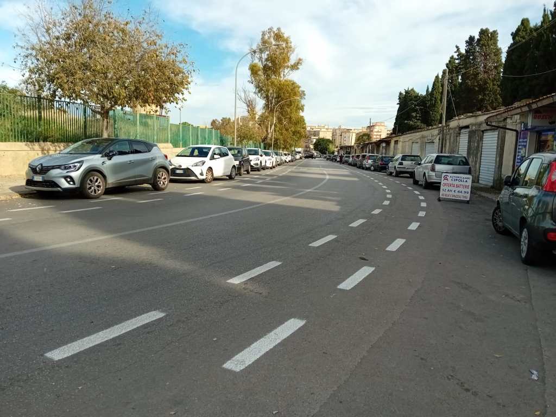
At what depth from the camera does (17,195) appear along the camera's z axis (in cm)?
1210

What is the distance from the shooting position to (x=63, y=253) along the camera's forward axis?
6.09m

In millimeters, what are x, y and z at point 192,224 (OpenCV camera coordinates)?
(-1726, 323, 8680)

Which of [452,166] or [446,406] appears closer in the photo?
[446,406]

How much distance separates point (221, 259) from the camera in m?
6.06

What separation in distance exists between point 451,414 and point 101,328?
2797 millimetres

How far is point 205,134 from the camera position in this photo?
35.4 meters

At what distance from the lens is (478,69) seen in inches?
1909

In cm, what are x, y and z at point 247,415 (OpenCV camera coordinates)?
(-19, 126, 261)

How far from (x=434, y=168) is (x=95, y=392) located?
1834 centimetres

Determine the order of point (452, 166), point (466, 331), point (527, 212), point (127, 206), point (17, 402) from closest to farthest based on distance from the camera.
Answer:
point (17, 402) < point (466, 331) < point (527, 212) < point (127, 206) < point (452, 166)

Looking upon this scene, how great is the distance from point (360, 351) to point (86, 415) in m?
2.04

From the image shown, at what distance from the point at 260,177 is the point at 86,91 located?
1074cm

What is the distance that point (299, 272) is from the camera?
5.53 m

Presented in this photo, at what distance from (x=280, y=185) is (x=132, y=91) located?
7202mm

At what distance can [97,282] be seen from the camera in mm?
4891

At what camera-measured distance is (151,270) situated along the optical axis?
17.8 feet

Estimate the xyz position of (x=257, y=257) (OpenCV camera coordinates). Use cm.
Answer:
(-29, 71, 621)

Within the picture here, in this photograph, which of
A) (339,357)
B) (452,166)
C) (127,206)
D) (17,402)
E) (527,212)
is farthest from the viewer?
(452,166)

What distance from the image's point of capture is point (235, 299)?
4512mm

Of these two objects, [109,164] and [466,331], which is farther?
[109,164]

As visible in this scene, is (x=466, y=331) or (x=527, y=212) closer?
(x=466, y=331)

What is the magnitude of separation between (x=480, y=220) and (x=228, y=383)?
951cm
